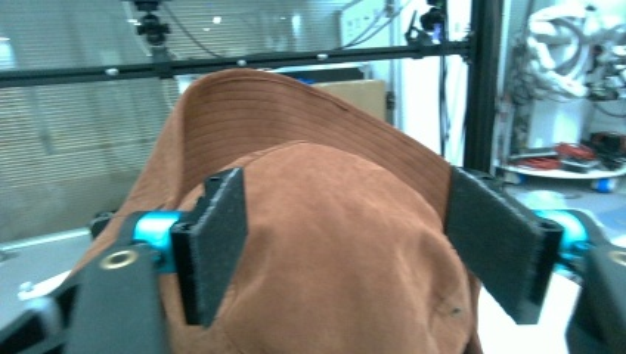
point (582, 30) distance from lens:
230 cm
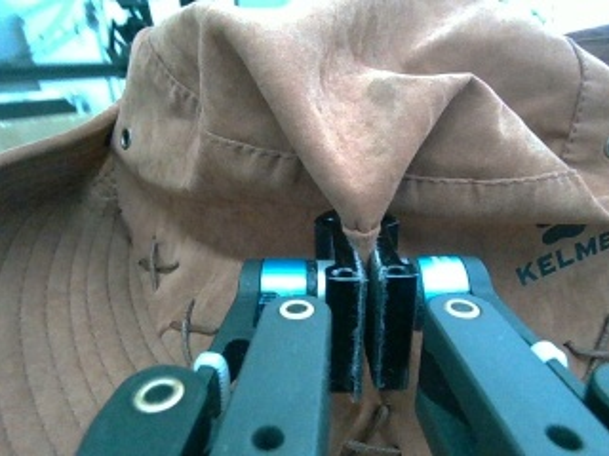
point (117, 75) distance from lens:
115 cm
